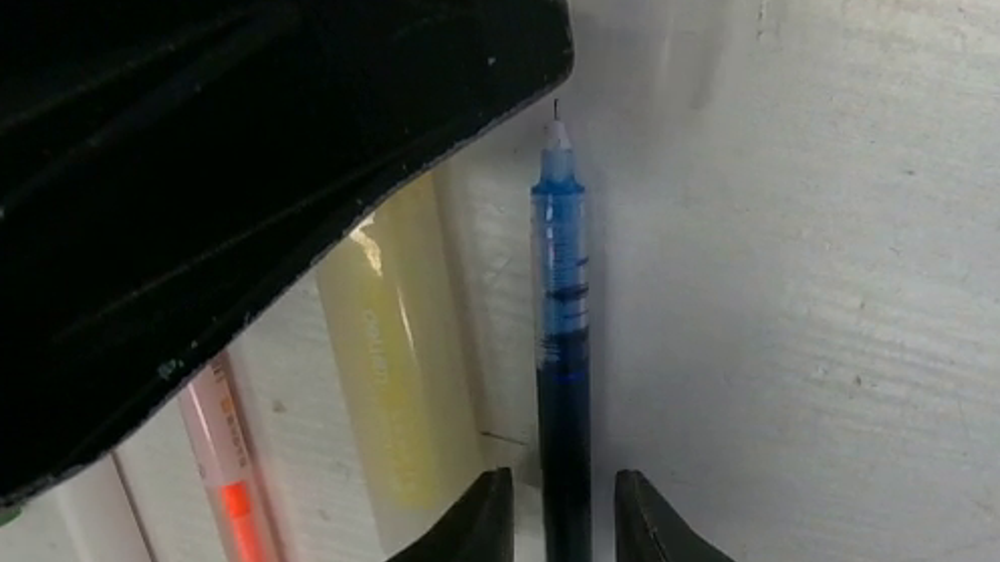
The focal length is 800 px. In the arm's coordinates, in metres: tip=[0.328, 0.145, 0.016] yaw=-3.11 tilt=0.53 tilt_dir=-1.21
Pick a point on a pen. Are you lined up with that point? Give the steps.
Pen: pixel (565, 442)
Going straight down, the gripper lands at: (561, 448)
Gap right in the image ~ 0.001 m
Gap up in the image ~ 0.003 m
Image right, in the arm's axes = (cos(yaw), sin(yaw)) = (cos(-3.11), sin(-3.11)) = (-1.000, -0.032)
Image up, in the arm's axes = (-sin(yaw), cos(yaw)) = (0.032, -1.000)
Move = gap right * image right + gap up * image up = 0.001 * (-1.000, -0.032) + 0.003 * (0.032, -1.000) = (-0.001, -0.003) m
Goal = tip + move = (0.328, 0.145) + (-0.001, -0.003) = (0.327, 0.142) m
Distance to move = sqrt((-0.001)**2 + (-0.003)**2) = 0.003 m
Lined up (within 0.02 m)? 0.003 < 0.02, so yes
